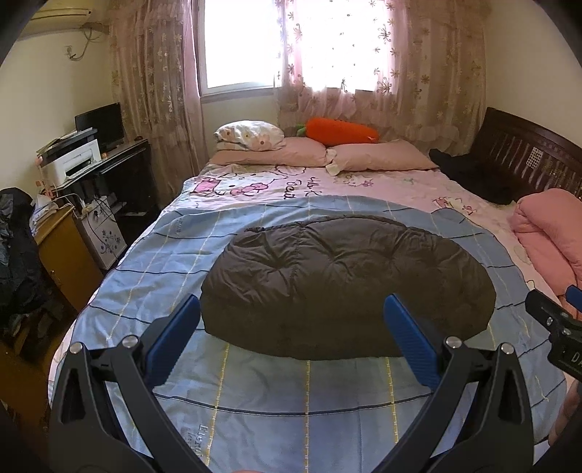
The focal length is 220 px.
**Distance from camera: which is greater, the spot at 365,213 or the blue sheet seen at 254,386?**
The spot at 365,213.

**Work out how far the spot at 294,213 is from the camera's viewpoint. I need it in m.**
About 0.770 metres.

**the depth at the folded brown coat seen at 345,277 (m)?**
About 0.370 metres.

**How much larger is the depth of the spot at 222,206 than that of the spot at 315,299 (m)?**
About 0.470 metres.

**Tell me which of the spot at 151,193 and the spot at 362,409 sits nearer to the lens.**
The spot at 362,409.

